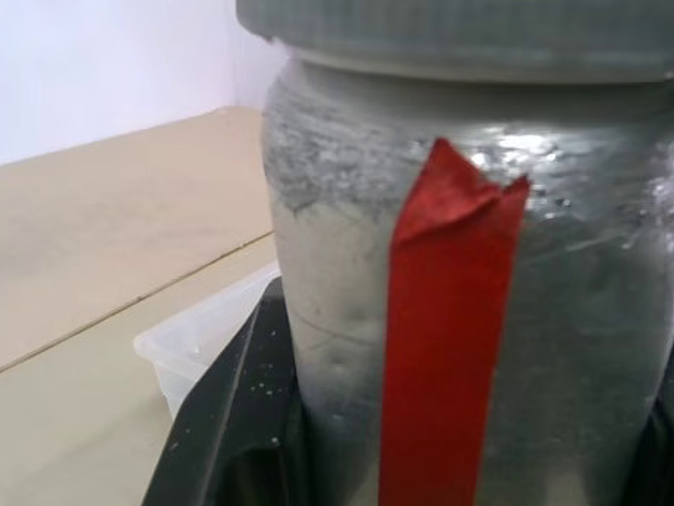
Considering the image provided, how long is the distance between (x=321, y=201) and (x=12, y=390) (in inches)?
10.14

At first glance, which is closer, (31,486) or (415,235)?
(415,235)

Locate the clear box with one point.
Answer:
(208, 342)

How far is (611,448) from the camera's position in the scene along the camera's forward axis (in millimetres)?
59

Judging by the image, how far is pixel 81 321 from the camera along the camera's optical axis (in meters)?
0.315

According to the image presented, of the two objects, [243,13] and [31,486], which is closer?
[243,13]

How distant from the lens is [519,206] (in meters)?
0.054

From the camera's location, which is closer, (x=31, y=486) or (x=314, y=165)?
(x=314, y=165)

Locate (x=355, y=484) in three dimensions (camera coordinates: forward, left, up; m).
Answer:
(0.063, -0.002, -0.025)

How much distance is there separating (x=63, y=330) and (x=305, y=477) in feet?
0.920

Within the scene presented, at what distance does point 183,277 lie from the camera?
1.183ft

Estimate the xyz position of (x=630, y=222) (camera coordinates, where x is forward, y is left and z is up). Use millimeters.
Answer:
(53, -28, 3)

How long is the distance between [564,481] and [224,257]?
346 mm

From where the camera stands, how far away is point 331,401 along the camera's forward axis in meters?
0.061

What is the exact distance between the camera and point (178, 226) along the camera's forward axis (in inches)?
17.35

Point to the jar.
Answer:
(485, 320)

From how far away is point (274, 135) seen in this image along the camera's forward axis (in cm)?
6.1

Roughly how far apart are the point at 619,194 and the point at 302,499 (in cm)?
4.6

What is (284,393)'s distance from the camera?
0.211 feet
